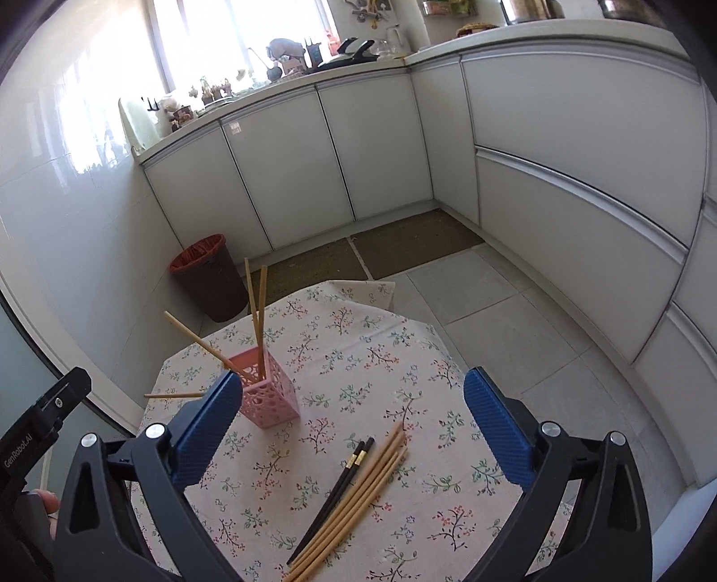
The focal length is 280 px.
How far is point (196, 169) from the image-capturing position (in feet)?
2.98

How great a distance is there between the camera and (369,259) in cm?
112.1

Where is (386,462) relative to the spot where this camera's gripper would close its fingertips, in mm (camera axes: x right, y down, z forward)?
(38, 163, 158)

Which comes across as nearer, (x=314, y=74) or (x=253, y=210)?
(x=314, y=74)

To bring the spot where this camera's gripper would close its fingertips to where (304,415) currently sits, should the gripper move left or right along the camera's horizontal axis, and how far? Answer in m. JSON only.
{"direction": "left", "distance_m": 0.073}

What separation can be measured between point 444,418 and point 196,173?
117.3 cm

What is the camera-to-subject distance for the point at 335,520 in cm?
24.0

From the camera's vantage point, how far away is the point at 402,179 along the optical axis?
1157 millimetres

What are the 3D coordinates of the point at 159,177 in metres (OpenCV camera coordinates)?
(-0.821, -0.499, 0.873)

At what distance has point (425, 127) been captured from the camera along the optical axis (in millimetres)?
996

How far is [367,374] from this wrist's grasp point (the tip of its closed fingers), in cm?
28.5

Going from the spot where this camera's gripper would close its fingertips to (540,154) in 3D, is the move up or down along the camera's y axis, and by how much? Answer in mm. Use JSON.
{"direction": "up", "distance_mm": 383}

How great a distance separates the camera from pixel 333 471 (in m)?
0.30

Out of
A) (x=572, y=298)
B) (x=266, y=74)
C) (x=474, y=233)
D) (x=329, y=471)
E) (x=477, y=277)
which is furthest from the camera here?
(x=266, y=74)

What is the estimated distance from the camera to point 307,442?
336mm

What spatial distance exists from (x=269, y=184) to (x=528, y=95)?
0.98m

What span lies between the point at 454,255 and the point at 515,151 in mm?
482

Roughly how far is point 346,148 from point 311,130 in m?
0.16

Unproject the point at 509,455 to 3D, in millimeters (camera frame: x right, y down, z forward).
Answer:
(49, 50, 67)

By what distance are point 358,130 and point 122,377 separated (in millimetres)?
1195

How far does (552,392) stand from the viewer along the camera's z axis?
50.3cm

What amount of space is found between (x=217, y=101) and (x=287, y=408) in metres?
1.59

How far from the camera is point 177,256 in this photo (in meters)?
0.97

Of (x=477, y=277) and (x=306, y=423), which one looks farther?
(x=477, y=277)

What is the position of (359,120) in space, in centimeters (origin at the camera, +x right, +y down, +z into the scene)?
(2.3, -71.3, 95.7)

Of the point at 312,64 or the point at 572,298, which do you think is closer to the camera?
the point at 572,298

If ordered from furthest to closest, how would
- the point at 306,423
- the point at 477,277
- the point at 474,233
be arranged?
1. the point at 474,233
2. the point at 477,277
3. the point at 306,423
